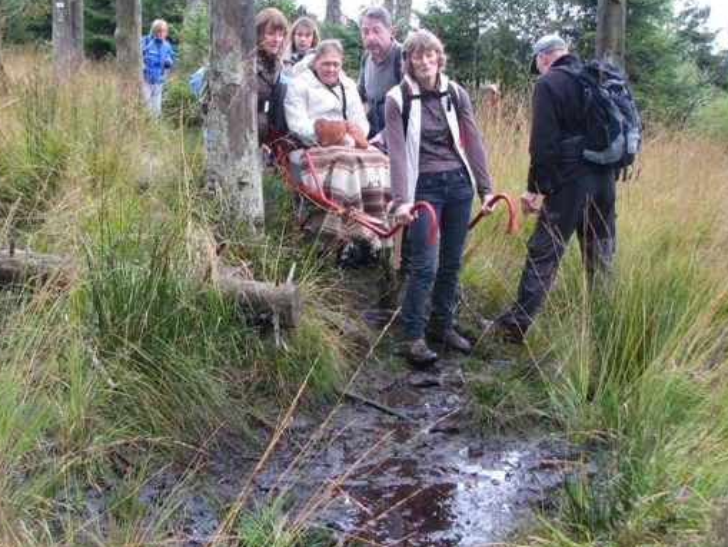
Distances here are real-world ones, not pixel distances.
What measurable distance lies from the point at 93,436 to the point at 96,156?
244cm

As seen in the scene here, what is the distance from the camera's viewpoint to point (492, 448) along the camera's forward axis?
13.7 ft

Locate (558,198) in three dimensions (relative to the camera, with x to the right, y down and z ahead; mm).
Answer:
(1234, -476, 5084)

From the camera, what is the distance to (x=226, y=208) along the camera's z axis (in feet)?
16.5

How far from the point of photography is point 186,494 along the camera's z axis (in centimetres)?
335

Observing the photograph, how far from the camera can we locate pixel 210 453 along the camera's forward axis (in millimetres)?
3724

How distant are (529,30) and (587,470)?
12619 millimetres

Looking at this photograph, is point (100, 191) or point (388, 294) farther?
point (388, 294)

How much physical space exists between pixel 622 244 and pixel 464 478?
2441mm

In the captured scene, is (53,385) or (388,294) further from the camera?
(388,294)

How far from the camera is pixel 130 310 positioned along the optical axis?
12.4ft

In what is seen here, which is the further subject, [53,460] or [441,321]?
[441,321]

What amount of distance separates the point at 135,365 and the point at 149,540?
129cm

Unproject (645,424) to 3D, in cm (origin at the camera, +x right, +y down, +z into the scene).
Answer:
(120, 64, 338)

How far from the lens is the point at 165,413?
370 cm

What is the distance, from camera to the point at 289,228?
579 centimetres

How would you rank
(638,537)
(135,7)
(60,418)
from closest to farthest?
(638,537)
(60,418)
(135,7)

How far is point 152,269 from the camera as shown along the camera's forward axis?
3.83m

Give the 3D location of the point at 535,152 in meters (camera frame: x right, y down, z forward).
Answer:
(1.07, -0.75, 5.01)

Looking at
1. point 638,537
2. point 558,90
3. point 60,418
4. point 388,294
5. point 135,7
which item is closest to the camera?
point 638,537

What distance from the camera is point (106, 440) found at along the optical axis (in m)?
3.38

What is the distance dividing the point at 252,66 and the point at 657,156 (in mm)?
4420

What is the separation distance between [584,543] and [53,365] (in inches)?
85.1
